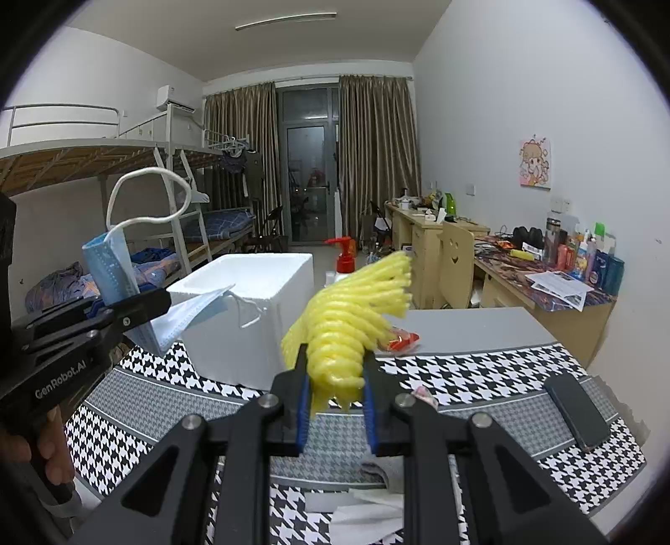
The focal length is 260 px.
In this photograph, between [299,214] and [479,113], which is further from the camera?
[299,214]

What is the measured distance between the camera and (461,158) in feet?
6.694

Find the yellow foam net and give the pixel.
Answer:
(348,327)

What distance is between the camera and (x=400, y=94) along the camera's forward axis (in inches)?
117.18

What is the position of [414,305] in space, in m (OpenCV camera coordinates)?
(0.682, 0.167, 2.135)

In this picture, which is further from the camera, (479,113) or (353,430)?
(479,113)

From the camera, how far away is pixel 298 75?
291.5cm

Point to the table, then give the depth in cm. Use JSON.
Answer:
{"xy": [482, 369], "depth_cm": 36.7}

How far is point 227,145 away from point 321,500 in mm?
3479

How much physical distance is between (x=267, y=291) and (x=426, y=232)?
1.652m

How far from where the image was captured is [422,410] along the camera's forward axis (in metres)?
0.075

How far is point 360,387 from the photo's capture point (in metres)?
0.090

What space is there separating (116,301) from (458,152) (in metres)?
2.718

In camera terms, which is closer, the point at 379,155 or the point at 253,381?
the point at 253,381

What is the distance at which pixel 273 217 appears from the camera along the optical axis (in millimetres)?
2773

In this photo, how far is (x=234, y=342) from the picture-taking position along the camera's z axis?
0.315 metres

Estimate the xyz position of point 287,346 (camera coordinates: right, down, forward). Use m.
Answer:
(-0.028, 0.035, 0.143)

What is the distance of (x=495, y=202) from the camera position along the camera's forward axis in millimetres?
1581

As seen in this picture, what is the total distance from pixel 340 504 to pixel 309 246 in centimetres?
403.3
